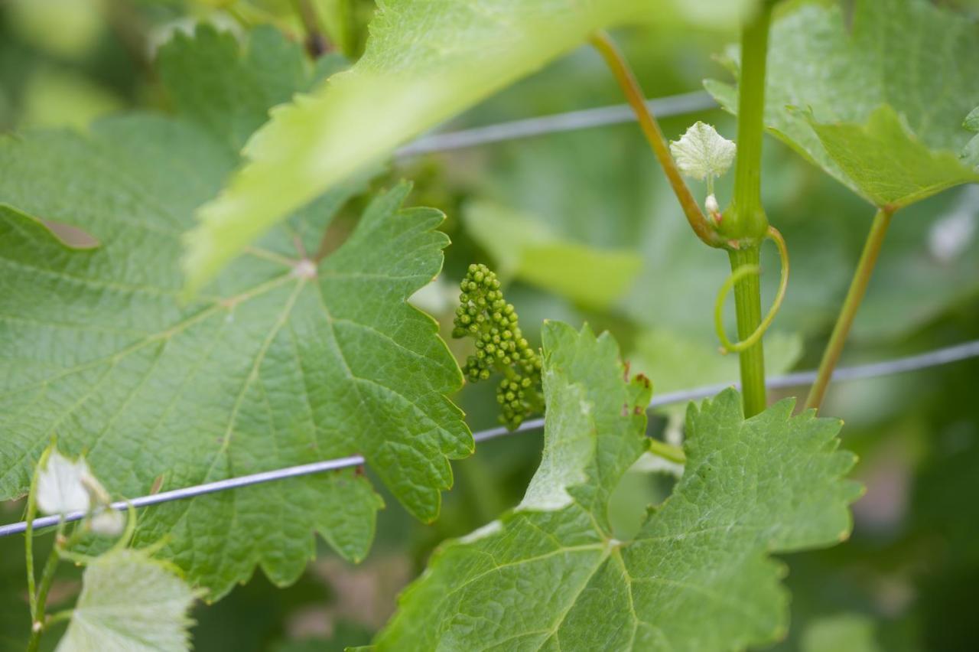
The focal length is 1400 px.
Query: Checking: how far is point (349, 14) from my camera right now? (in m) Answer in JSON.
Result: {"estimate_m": 0.454}
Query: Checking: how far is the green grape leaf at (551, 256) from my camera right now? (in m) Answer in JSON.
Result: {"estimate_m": 0.492}
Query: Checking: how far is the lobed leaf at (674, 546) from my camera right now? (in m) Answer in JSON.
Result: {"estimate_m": 0.329}
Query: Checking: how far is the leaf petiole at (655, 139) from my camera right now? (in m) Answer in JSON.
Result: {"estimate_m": 0.330}
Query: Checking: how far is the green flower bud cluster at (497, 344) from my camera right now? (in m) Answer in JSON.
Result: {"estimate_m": 0.341}
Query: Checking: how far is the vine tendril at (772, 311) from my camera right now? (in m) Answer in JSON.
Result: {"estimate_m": 0.327}
